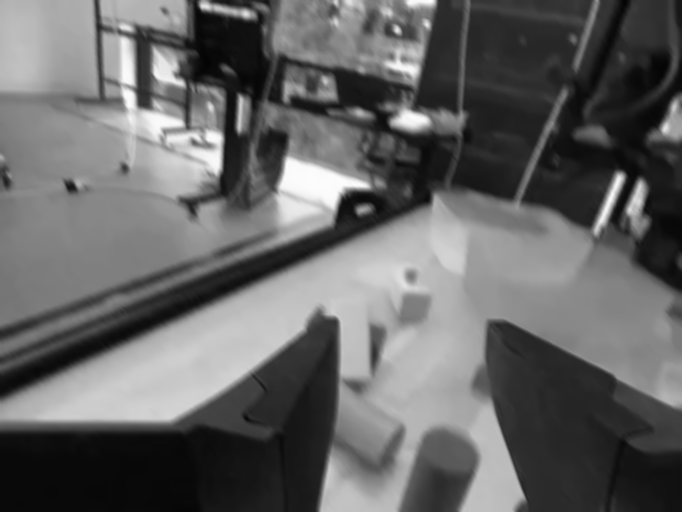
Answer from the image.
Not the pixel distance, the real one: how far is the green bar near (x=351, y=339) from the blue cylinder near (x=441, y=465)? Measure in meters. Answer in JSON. {"answer_m": 0.128}
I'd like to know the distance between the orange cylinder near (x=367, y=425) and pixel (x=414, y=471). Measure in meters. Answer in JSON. {"answer_m": 0.052}
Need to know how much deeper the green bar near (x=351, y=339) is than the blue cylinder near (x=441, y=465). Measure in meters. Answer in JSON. {"answer_m": 0.116}
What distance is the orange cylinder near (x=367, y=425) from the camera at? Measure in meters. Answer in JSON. {"answer_m": 0.276}
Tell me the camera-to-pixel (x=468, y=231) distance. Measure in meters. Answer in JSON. {"answer_m": 0.517}
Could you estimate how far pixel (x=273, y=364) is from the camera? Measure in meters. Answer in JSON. {"answer_m": 0.079}
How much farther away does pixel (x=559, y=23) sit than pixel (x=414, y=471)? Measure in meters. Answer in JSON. {"answer_m": 2.521}
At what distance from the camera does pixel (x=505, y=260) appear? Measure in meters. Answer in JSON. {"answer_m": 0.534}
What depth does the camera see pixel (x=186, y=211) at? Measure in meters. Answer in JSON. {"answer_m": 2.800}
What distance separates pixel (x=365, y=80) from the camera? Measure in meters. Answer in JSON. {"answer_m": 2.315}
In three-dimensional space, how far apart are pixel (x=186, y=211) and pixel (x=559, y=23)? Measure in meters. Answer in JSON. {"answer_m": 2.532}
